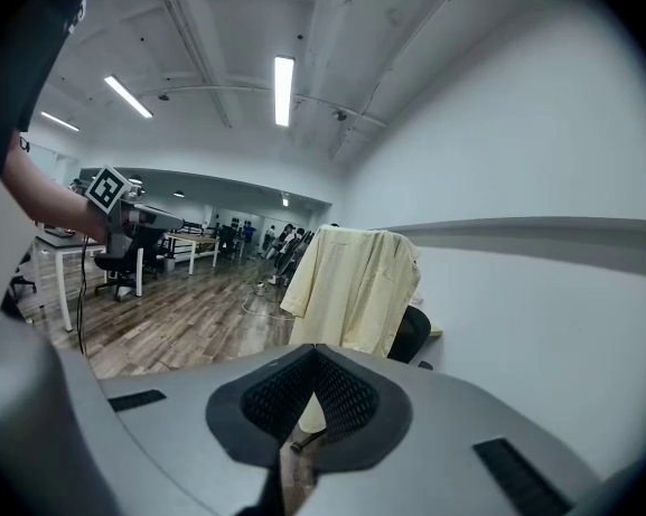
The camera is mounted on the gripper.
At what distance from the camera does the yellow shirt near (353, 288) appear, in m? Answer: 0.413 meters.
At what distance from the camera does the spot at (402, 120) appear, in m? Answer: 1.636 meters.
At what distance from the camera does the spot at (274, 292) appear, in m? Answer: 3.538 meters.
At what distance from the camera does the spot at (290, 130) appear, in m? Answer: 2.954 meters.
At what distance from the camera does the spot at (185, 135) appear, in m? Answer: 2.724 meters.
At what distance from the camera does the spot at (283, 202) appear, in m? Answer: 5.089 meters.
